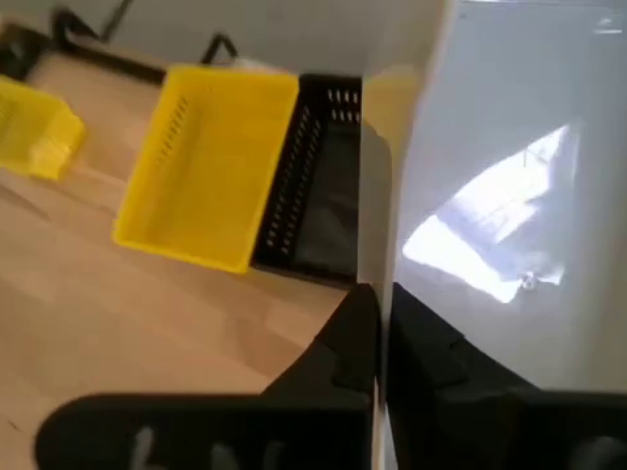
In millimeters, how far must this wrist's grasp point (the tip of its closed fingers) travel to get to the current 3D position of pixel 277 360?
404

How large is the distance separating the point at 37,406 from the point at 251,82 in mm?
494

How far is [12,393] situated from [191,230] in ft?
1.28

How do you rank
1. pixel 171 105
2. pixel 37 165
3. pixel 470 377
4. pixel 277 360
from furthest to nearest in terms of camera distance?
pixel 37 165, pixel 277 360, pixel 171 105, pixel 470 377

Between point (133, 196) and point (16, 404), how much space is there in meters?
0.40

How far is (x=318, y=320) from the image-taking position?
49.0 cm

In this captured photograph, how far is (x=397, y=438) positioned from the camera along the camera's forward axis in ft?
0.25

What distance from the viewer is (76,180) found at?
2.004 feet

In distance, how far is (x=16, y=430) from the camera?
1.761 ft

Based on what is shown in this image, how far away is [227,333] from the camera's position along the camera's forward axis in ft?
1.67

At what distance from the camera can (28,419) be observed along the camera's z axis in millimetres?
537

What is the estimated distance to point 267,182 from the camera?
309 millimetres

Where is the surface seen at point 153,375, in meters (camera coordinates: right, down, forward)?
(-0.193, 0.169, 0.516)

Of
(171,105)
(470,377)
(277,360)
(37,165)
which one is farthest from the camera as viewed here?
(37,165)

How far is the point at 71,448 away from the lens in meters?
0.04

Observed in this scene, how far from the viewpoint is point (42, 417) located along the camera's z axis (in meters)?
0.53

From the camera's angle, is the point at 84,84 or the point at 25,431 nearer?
the point at 25,431

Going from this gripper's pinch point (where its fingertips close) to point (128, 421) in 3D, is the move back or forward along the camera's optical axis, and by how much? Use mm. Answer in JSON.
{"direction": "back", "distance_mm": 74}

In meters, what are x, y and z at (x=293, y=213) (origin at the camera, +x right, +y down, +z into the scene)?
(-0.016, -0.018, 0.345)

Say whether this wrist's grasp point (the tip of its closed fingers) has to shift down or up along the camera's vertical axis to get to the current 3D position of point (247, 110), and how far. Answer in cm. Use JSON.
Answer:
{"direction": "up", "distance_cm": 12.6}

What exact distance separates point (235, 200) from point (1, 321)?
0.44m

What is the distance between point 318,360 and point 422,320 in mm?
25

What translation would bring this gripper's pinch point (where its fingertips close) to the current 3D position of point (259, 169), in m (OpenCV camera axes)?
(-0.061, -0.076, 0.264)

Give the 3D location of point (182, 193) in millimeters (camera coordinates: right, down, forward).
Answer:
(-116, -37, 380)

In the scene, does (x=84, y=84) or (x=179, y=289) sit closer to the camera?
(x=179, y=289)

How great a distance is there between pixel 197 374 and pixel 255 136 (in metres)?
0.29

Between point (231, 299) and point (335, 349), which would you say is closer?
point (335, 349)
